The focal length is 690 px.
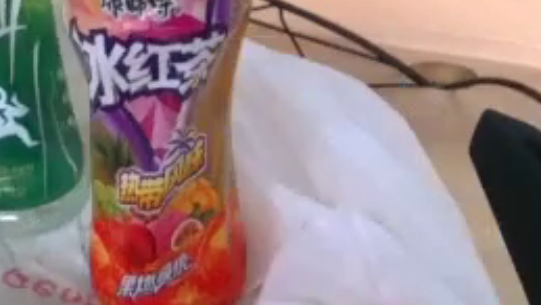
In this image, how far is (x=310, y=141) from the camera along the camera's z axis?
0.981 feet

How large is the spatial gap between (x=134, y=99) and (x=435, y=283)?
0.393 ft

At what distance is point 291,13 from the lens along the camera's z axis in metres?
0.570

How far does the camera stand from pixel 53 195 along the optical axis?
330 millimetres

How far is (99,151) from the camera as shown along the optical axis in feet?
0.792

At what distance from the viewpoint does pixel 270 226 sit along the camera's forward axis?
274 millimetres

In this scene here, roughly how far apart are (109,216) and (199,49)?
0.266 ft

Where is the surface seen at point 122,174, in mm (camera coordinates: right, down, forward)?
(-54, 8, 242)

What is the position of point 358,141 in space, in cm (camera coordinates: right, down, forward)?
(3.6, -0.5, 30.0)

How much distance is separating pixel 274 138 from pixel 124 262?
0.283 feet

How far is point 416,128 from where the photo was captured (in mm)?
451

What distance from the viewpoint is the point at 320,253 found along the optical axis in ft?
0.851

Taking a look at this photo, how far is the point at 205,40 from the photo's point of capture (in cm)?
21.4

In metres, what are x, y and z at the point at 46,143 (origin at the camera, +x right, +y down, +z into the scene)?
(-0.108, -0.004, 0.317)

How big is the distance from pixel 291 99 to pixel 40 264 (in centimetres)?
14.0

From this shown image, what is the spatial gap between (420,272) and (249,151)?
0.090 m

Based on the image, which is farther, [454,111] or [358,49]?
[358,49]

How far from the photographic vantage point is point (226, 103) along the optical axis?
0.797 ft
